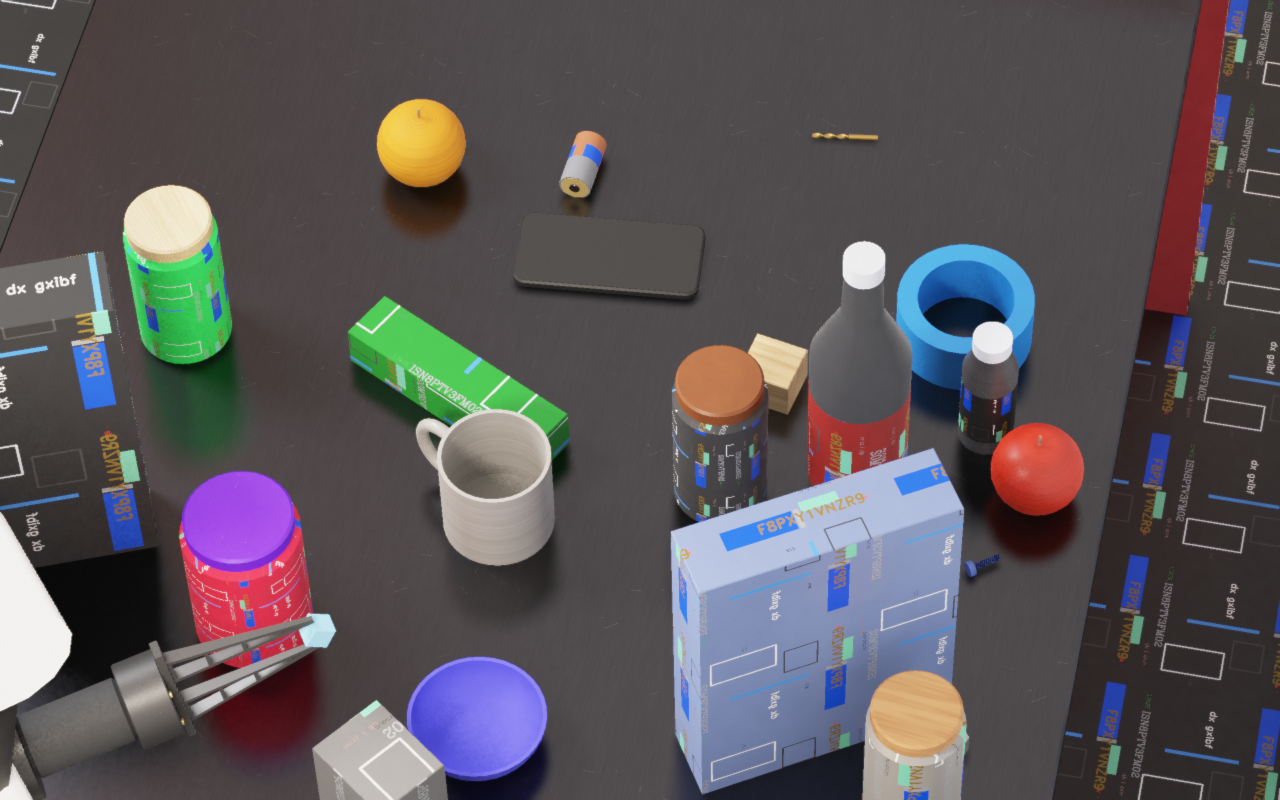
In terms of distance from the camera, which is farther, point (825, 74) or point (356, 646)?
point (825, 74)

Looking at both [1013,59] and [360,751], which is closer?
[360,751]

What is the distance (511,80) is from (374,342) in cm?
31.7

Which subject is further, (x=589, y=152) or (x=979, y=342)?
(x=589, y=152)

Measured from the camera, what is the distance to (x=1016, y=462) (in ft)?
11.02

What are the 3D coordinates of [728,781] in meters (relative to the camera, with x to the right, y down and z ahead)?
(0.065, 0.281, 3.260)

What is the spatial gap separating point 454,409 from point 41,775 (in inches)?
19.39

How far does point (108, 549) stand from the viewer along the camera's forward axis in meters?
3.39

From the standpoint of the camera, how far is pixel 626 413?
3467 millimetres

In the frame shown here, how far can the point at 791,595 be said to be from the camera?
121.63 inches

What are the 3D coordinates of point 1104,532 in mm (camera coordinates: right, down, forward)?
(471, 134, 4492)

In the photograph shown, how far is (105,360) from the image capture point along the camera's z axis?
3.20 meters

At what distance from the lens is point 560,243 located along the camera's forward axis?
11.668ft

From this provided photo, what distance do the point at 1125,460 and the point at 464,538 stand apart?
4.378ft

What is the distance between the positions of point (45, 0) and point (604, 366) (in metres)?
1.63

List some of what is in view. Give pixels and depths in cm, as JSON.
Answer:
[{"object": "jar", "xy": [177, 274], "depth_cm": 340.3}, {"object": "block", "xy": [780, 370], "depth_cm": 344.5}]

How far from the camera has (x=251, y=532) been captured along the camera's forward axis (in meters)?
3.23

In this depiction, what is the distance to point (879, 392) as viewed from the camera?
3244 millimetres
